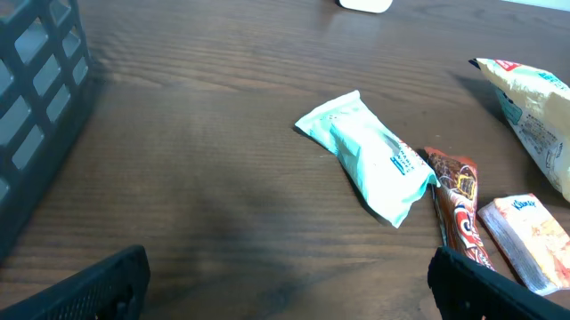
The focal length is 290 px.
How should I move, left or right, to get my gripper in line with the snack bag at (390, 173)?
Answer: right
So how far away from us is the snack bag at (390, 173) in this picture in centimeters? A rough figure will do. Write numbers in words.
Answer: twenty-three centimetres
